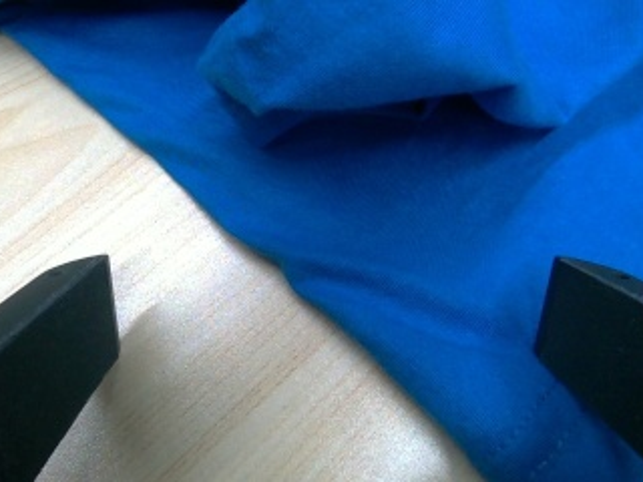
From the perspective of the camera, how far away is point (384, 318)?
9.0cm

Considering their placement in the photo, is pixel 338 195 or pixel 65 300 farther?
pixel 338 195

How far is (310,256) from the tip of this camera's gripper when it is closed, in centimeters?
2.1

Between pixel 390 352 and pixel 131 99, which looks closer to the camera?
pixel 390 352

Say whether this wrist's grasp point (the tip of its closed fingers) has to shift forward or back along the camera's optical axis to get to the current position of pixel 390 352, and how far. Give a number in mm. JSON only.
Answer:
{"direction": "back", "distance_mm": 26}

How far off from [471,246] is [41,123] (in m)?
0.120

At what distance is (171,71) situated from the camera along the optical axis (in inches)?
5.03

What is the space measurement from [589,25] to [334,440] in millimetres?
133

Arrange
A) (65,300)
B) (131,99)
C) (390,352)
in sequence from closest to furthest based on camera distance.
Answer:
(65,300), (390,352), (131,99)

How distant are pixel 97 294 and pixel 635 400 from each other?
8.9 centimetres

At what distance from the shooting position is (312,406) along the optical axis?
9.1cm

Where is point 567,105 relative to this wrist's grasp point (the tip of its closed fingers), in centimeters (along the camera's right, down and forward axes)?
(6.1, -4.2, 0.1)

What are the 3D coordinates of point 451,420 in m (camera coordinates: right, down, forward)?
(0.024, 0.033, 0.082)

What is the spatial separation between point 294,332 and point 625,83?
0.115m

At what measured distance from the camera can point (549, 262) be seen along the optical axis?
98 millimetres

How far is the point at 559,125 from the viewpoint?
11.3 cm

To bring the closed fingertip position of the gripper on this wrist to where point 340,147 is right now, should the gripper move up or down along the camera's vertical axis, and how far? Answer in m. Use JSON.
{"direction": "up", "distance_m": 0.030}

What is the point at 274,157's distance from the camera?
10.5cm

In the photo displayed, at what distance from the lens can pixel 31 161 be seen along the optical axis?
11.3cm

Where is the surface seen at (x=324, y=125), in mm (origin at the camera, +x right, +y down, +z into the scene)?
(1, -29, 109)

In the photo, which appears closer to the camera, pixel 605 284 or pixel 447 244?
pixel 605 284

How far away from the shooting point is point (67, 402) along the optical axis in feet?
0.209

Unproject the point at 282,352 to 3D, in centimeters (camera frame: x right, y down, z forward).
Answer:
(-0.9, 2.4, 9.5)

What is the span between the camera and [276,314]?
0.099 metres

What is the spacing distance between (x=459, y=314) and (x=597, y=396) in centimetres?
2.6

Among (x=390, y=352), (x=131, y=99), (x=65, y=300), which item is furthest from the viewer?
(x=131, y=99)

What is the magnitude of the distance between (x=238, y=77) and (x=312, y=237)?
0.037 meters
